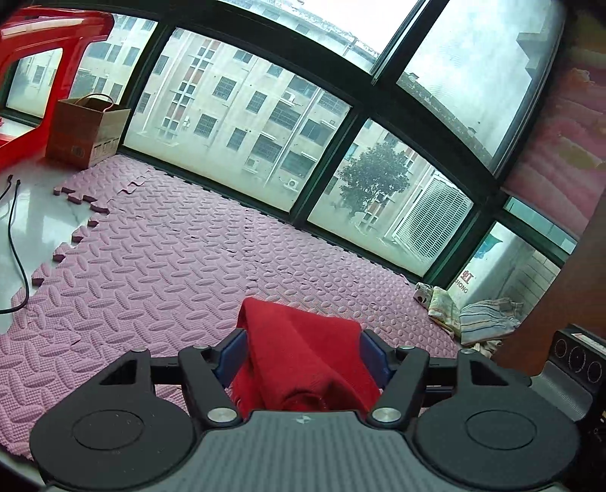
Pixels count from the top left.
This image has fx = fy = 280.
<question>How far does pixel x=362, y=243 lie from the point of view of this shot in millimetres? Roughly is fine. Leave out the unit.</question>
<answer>959</answer>
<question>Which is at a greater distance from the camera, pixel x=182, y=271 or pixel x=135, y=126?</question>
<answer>pixel x=135, y=126</answer>
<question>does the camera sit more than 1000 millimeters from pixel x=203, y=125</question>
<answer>No.</answer>
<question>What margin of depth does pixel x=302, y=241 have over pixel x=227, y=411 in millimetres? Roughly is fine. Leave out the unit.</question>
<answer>683</answer>
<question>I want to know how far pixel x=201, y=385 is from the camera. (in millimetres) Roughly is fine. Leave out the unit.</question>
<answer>73</answer>
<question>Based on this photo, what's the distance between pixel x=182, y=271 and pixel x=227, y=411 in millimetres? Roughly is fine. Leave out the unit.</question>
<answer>363</answer>
